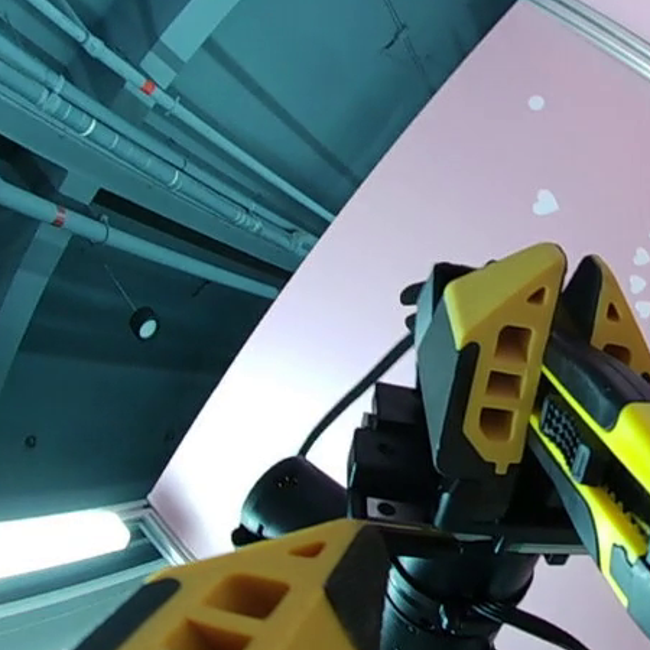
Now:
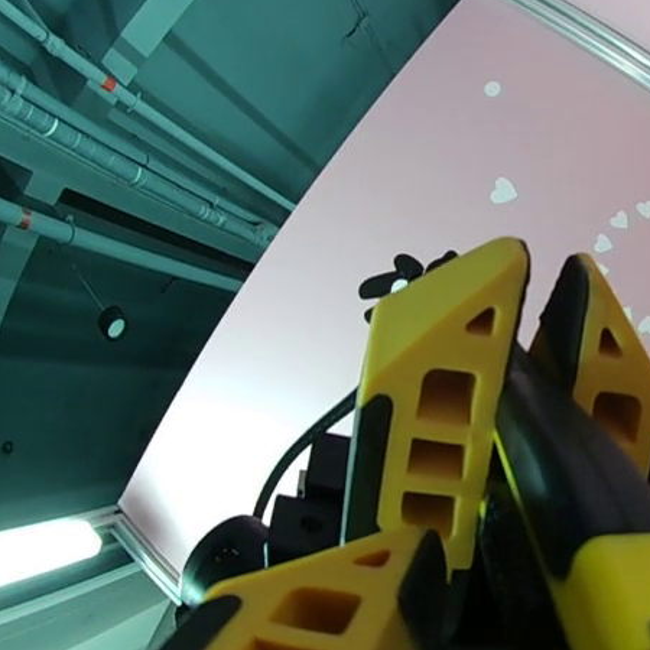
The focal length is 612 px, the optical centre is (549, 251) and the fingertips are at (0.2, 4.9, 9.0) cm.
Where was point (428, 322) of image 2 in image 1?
[504, 295]
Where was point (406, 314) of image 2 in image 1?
[484, 290]
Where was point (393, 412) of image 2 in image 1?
[480, 353]
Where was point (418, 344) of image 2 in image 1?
[498, 308]
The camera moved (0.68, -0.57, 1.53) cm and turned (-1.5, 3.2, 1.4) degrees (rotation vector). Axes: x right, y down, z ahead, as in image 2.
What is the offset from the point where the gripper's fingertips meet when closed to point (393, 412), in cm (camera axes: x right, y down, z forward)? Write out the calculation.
Same point in image 1: (480, 353)
Lens distortion: too large to triangulate
Depth ≈ 10.0 cm
Right of the camera ≈ -2.7 cm
Down from the camera ≈ 2.8 cm
Offset = (right, down, depth) - fingertips = (-2.7, 2.8, 10.0) - (0.2, 4.9, 9.0) = (-2.9, -2.1, 1.0) cm
Between the fingers? no
